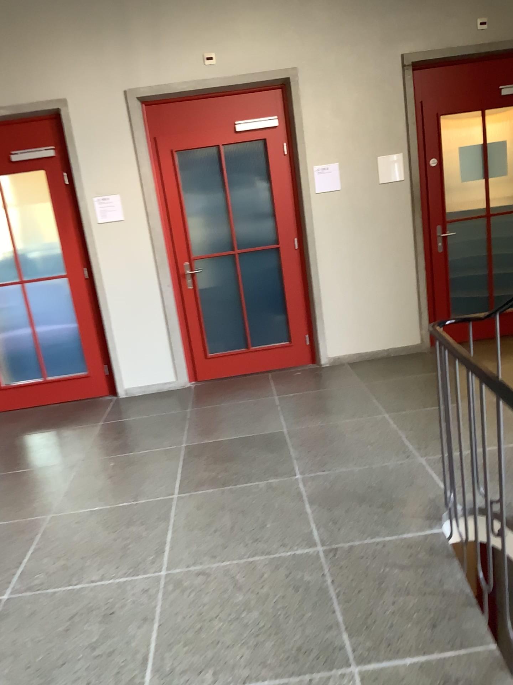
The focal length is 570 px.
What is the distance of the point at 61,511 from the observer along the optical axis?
314cm

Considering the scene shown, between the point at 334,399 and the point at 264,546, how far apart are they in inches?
74.0

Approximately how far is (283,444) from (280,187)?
2.27m

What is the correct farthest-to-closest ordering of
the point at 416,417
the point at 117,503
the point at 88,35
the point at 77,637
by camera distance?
the point at 88,35 > the point at 416,417 > the point at 117,503 > the point at 77,637

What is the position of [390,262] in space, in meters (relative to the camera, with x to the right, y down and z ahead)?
(1.15, -0.68, 4.97)

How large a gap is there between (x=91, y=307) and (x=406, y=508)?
3.21 m

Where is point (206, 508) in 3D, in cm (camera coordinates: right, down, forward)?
(-27, 87, 296)

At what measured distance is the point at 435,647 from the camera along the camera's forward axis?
1.90m

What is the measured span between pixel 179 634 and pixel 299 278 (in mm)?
3289

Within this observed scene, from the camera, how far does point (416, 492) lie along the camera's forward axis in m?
2.84

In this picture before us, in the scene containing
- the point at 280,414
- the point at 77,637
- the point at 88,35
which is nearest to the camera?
the point at 77,637

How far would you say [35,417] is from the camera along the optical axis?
15.5 feet

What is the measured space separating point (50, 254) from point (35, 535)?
263 cm

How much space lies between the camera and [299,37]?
451 centimetres

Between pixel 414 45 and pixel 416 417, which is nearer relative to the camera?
pixel 416 417

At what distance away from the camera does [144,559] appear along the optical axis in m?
2.59

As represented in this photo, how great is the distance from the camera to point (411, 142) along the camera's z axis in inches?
188

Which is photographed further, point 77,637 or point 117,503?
point 117,503

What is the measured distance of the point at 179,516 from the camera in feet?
9.58

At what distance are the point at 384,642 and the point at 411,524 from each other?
0.71 metres

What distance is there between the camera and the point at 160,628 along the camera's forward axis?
84.6 inches

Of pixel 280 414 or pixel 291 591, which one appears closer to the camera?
pixel 291 591

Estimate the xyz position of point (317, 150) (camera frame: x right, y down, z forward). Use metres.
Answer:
(0.50, -1.57, 4.69)
